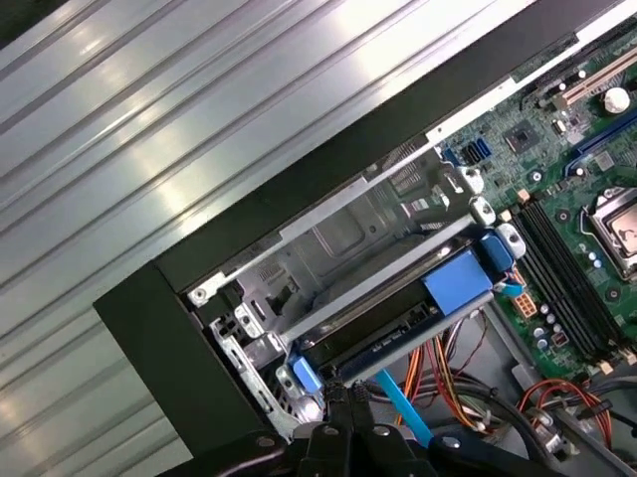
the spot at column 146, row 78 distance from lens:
0.34 metres
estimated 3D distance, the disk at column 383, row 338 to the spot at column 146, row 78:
0.31 metres
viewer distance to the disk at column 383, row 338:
0.19 metres
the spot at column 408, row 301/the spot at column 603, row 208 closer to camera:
the spot at column 408, row 301
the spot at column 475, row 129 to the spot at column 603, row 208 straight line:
0.12 metres
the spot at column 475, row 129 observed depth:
0.32 metres
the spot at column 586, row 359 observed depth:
0.32 metres
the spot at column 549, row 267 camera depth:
0.31 metres
